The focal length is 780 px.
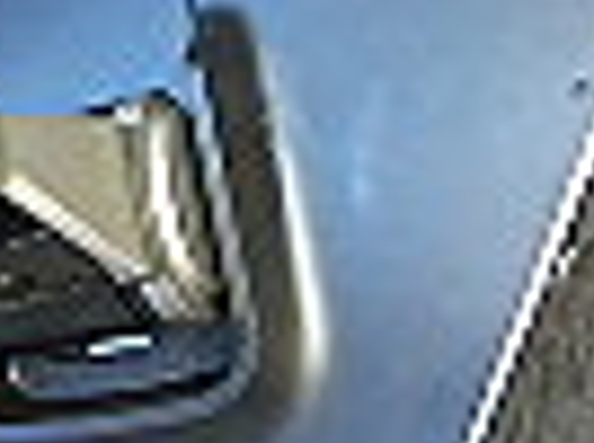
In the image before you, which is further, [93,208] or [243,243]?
[243,243]

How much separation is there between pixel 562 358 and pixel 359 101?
0.338 m

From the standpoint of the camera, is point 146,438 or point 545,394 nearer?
point 146,438

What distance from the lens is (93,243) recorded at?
318 millimetres

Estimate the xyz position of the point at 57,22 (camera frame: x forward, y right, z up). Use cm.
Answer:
(52.0, -16.5, 13.8)

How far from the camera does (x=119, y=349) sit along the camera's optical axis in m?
0.475

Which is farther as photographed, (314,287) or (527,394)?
(527,394)

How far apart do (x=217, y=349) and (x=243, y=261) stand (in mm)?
75

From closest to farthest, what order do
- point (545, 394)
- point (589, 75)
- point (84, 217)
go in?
point (84, 217)
point (589, 75)
point (545, 394)

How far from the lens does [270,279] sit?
1.377ft

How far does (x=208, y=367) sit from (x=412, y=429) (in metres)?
0.124

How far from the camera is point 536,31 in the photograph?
409 millimetres

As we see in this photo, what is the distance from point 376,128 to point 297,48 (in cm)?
6.5

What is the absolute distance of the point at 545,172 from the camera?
0.399 metres

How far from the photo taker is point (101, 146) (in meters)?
0.338

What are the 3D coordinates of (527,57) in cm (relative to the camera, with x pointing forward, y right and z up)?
(40.9, 10.9, 8.0)

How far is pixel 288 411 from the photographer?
412mm

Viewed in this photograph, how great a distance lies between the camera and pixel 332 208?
421 millimetres

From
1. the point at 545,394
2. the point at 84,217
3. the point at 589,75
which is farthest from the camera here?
the point at 545,394

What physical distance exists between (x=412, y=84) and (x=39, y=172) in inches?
8.19

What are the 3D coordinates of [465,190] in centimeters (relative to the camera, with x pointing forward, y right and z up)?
(40.7, 8.1, 1.5)

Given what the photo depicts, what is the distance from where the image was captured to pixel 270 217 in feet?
1.396

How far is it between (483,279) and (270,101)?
146 millimetres
